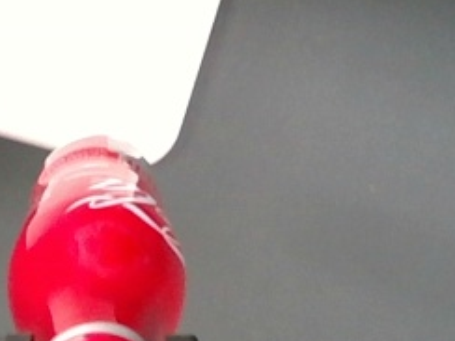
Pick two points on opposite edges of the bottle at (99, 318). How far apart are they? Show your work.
Real span: about 3.8 cm
Opposite edges: (13, 318), (178, 318)
Span in pixels = 178 - 13 = 165 px
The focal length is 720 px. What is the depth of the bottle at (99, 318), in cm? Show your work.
Depth = focal length * real span / span in pixels = 720 * 3.8 / 165 = 16.6 cm
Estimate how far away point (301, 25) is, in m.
0.49
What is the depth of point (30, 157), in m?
0.50
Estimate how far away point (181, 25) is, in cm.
48.6
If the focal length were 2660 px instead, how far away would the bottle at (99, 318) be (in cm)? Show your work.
Depth = focal length * real span / span in pixels = 2660 * 3.8 / 165 = 61.3 cm
